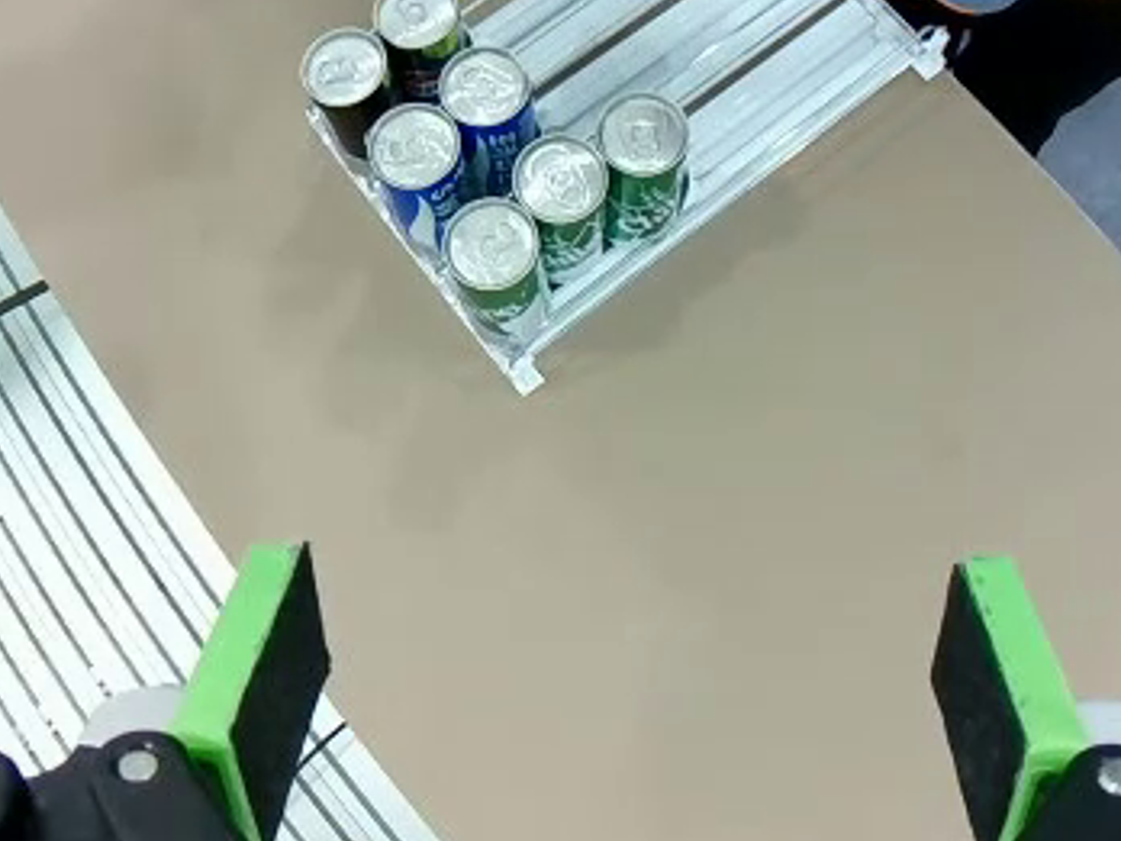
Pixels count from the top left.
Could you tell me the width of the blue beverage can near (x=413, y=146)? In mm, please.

47 millimeters.

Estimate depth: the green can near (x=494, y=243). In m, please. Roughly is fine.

0.62 meters.

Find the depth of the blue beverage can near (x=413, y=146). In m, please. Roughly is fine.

0.63 meters.

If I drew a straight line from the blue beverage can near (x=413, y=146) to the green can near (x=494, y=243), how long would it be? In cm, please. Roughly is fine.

7 centimeters.

